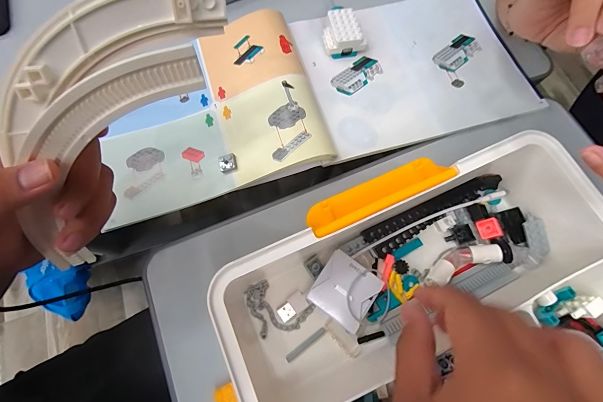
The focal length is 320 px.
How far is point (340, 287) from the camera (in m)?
0.268
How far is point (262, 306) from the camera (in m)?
0.278
